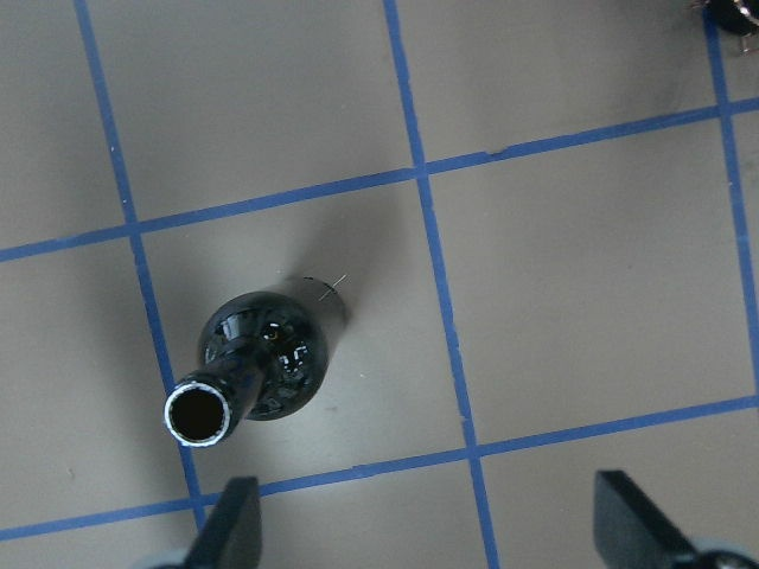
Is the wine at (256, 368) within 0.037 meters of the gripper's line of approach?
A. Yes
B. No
B.
